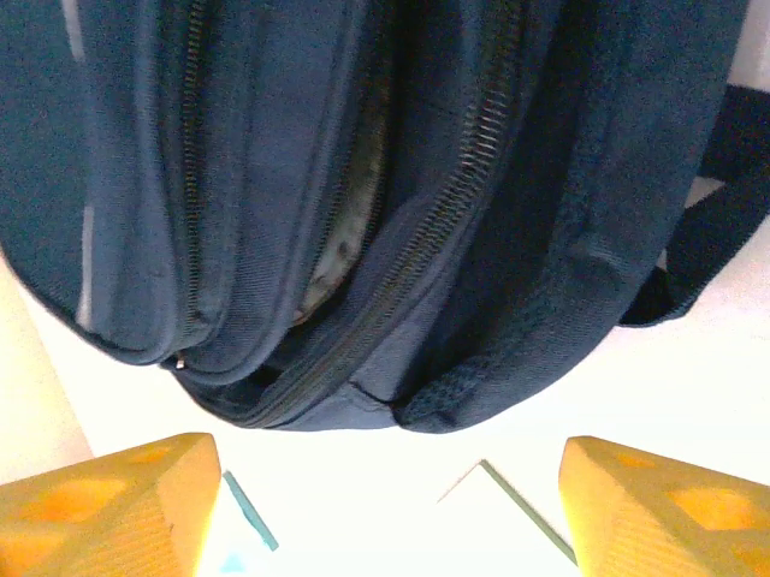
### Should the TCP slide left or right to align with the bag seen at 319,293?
left

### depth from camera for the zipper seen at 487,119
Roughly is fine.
approximately 0.10 m

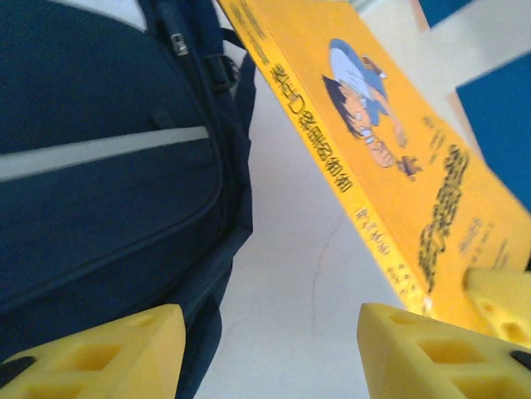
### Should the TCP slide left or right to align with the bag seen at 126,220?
left

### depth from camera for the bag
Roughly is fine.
approximately 0.16 m

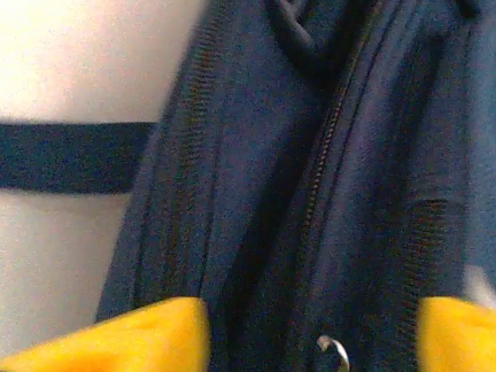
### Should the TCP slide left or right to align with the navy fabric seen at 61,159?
left

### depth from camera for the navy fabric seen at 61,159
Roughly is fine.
approximately 0.16 m

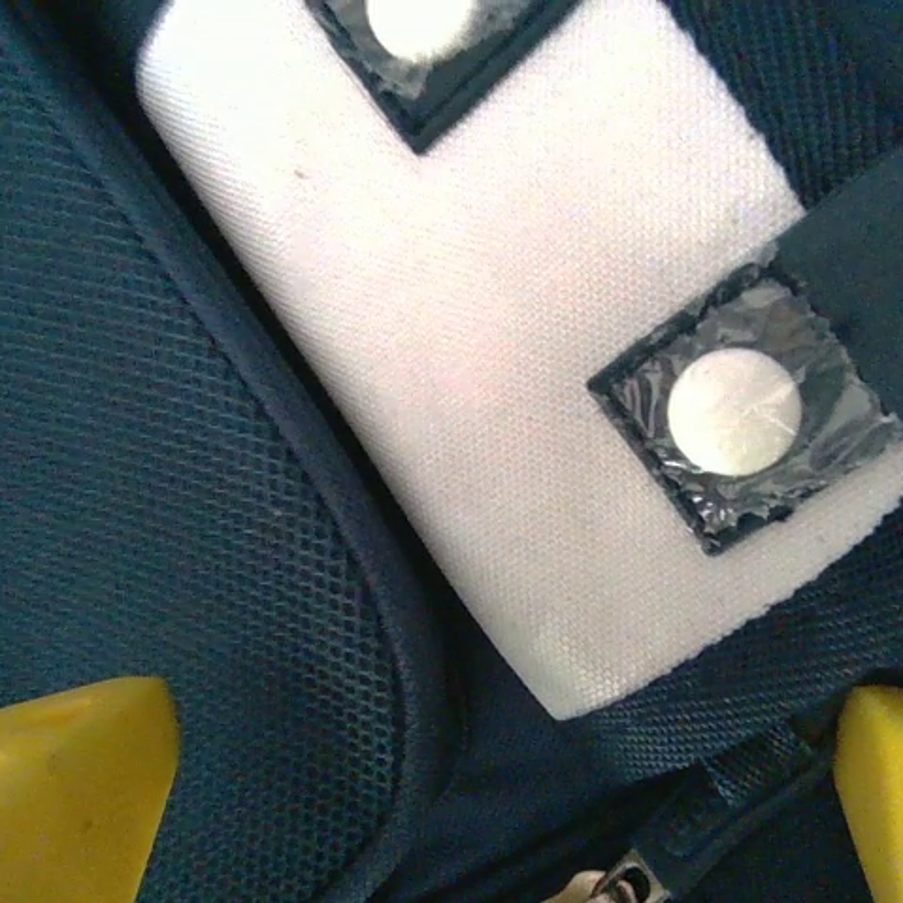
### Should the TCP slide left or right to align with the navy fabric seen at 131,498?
left

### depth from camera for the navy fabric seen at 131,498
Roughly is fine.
approximately 0.10 m

